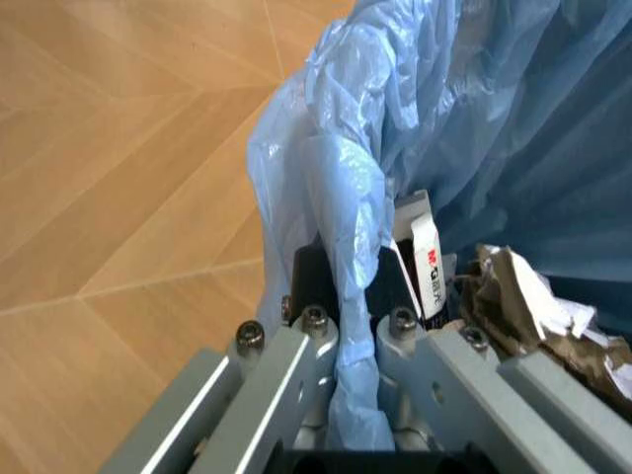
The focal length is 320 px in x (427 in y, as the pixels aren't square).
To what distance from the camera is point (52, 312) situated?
0.482 m

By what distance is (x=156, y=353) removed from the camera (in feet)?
1.516

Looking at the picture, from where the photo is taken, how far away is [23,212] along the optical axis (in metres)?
0.569

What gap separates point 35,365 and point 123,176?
0.957ft

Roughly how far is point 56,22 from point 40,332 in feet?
2.535

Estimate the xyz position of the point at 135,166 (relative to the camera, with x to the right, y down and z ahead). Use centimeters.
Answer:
(-36.4, -10.8, 64.3)

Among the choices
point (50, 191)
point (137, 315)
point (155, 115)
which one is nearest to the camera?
point (137, 315)

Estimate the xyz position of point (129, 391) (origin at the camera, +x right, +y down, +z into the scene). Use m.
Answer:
(-0.254, 0.157, 0.433)

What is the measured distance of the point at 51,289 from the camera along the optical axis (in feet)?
1.640

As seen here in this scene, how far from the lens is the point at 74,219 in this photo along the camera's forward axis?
569 mm

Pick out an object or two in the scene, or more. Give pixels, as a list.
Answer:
- white carton (427, 268)

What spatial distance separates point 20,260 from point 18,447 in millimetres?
244

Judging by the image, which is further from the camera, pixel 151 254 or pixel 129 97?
pixel 129 97

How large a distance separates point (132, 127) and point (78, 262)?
0.893 ft

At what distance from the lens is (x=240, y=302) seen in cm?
51.1

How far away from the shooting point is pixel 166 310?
0.497 meters

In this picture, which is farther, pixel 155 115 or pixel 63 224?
pixel 155 115

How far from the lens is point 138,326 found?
48.0cm
